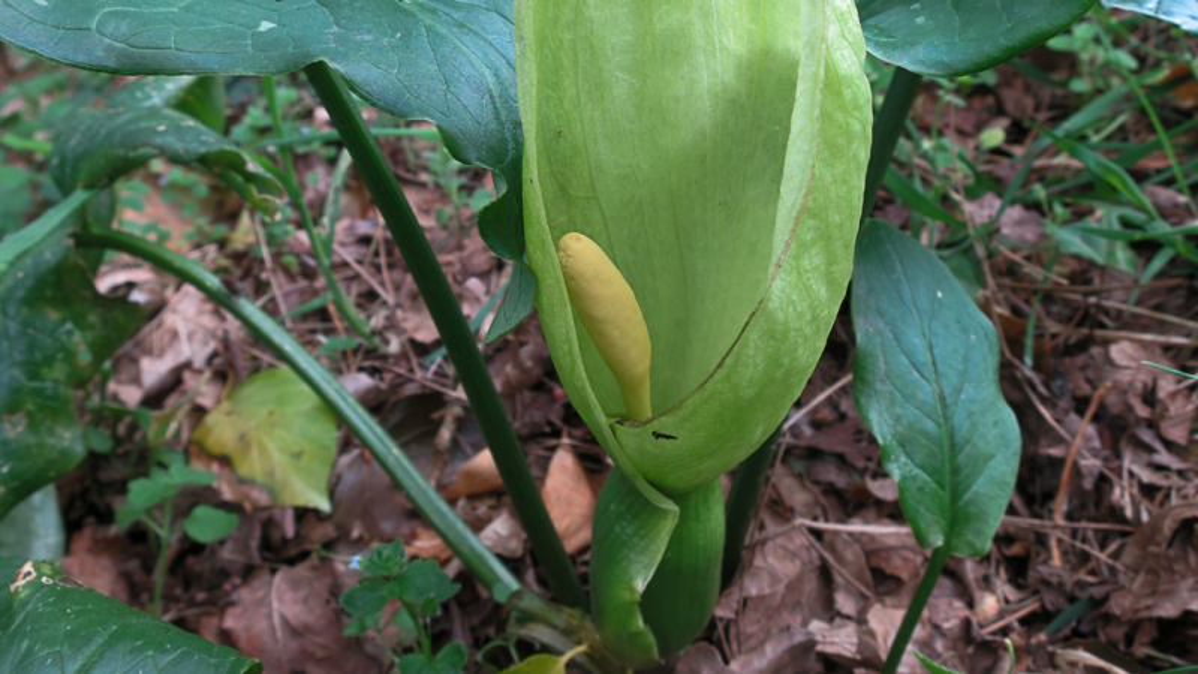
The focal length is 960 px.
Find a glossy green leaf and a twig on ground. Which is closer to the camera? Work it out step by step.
Glossy green leaf: at (930, 391), depth ≈ 25.1 cm
Twig on ground: at (1071, 466), depth ≈ 31.3 cm
Depths: 25.1 < 31.3
Closer to the camera: glossy green leaf
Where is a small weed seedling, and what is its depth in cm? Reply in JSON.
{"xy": [163, 521], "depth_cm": 32.6}
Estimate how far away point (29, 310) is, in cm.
27.6
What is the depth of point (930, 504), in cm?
24.6
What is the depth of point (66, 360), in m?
0.28
